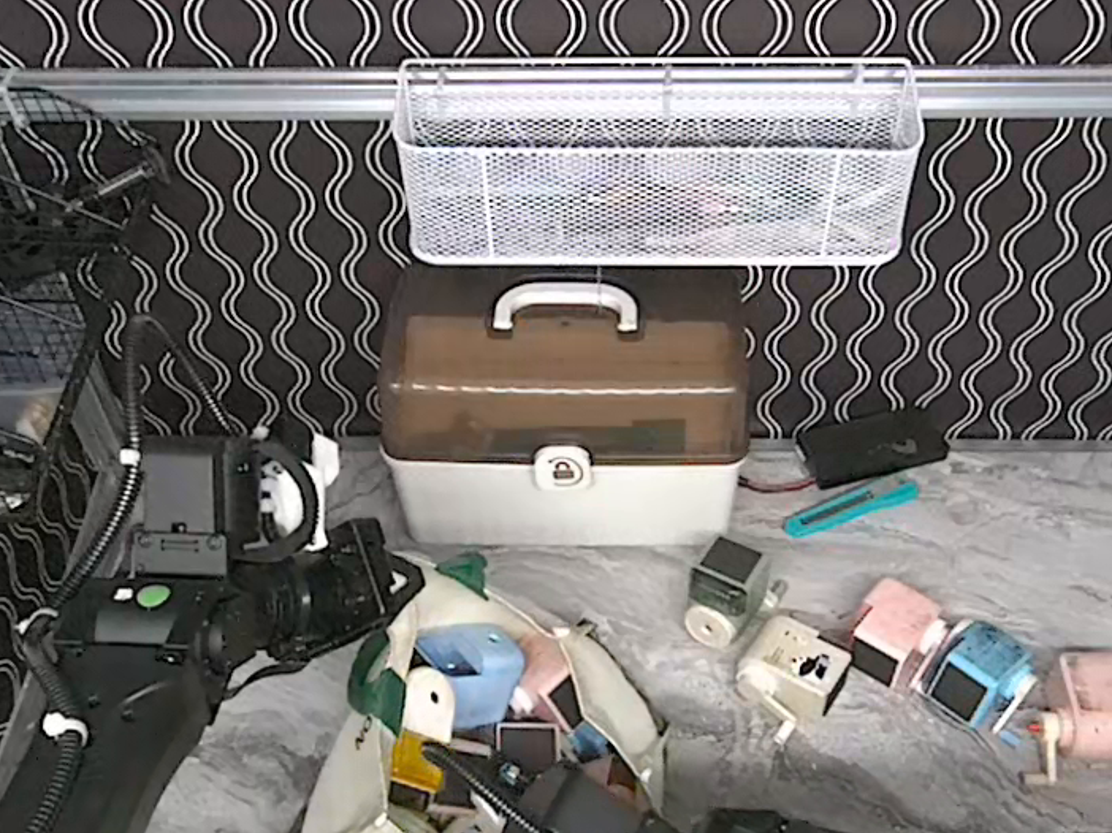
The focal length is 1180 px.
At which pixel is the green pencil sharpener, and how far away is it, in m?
(727, 581), 1.015 m
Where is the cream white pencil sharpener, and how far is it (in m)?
(788, 669), 1.003 m
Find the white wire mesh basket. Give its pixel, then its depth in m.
(807, 154), 0.611 m
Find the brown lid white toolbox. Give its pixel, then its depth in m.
(553, 406), 1.092 m
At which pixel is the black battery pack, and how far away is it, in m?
(856, 450), 1.201 m
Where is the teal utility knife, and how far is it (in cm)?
(837, 509), 116.6 cm
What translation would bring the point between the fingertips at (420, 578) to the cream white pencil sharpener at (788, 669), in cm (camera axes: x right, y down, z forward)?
28.3, 7.8, 17.6
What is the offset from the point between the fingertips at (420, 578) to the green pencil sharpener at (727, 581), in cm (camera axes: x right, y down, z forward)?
23.3, 0.4, 18.8
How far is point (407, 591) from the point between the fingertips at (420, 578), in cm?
2.8
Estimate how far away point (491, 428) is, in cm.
109.8
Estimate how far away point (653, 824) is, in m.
0.674
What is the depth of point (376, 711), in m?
0.749
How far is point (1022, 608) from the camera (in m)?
1.103
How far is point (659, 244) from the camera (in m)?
0.924
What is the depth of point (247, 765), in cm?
99.8
